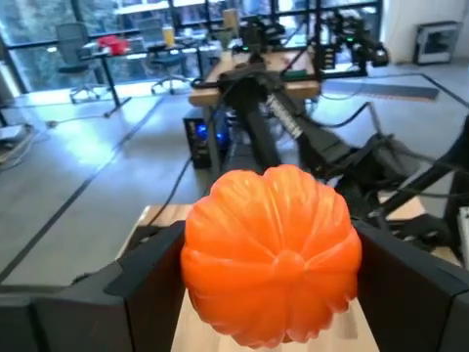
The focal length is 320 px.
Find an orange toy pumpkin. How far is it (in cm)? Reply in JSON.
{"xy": [270, 259], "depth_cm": 7.6}
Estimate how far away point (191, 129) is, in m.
2.73
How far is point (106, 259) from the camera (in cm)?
208.4
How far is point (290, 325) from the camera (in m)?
0.08
